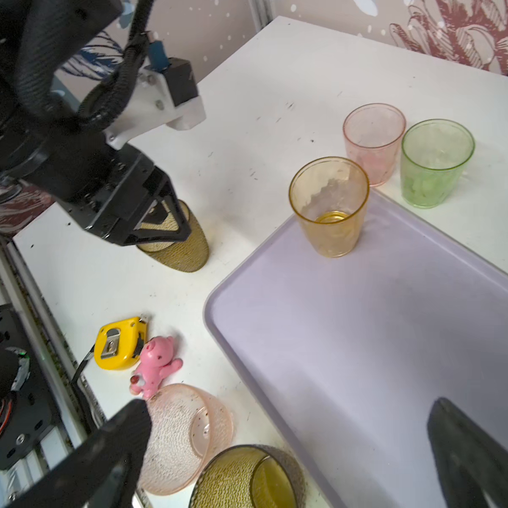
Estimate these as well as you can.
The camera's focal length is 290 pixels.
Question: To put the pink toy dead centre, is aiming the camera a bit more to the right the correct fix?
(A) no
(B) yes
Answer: A

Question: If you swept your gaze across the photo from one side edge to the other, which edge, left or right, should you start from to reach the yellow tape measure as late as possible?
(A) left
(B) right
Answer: B

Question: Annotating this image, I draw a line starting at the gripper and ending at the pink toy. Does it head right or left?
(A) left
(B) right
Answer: A

